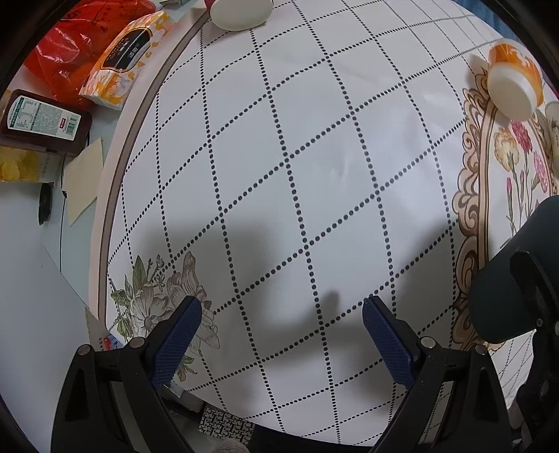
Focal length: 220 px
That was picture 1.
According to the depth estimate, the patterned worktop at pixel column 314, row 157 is 141 mm from the camera.
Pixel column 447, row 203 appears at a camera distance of 125 mm.
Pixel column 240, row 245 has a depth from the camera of 155 mm.
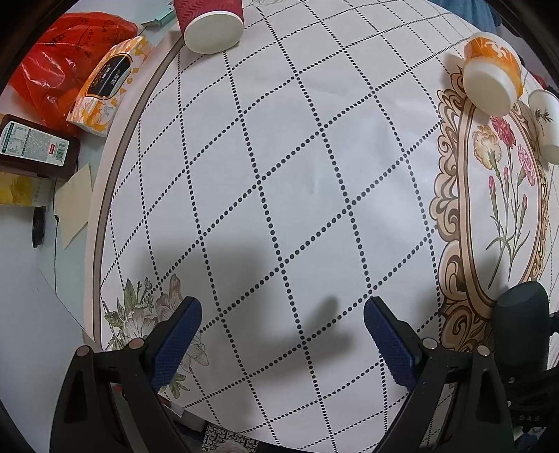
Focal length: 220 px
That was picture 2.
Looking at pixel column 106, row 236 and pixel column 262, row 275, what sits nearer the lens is pixel column 262, row 275.
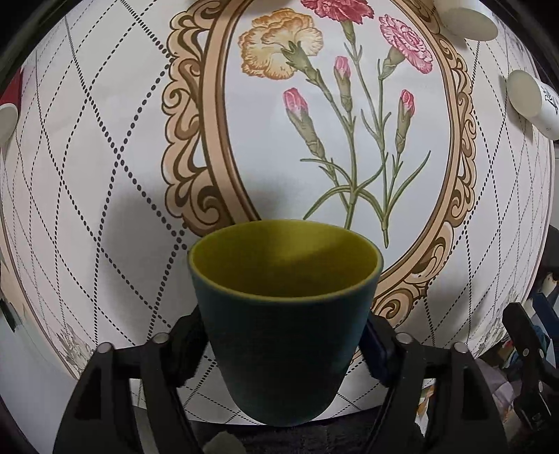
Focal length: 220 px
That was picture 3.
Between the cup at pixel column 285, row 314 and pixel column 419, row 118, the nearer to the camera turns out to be the cup at pixel column 285, row 314.
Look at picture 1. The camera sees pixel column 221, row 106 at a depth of 151 mm.
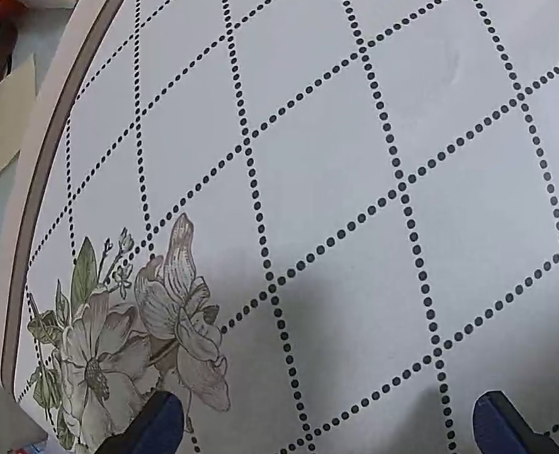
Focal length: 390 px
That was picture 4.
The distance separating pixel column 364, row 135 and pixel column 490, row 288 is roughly 75 mm.
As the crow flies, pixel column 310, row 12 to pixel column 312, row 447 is 190 mm.
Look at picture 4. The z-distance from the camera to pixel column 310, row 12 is 159 mm.
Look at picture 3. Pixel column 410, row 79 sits 122 mm from the camera.
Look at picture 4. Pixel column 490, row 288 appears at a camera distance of 122 mm.
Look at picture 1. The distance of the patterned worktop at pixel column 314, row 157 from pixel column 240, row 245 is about 82 mm.
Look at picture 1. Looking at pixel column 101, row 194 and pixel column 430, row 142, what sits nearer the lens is pixel column 430, row 142.
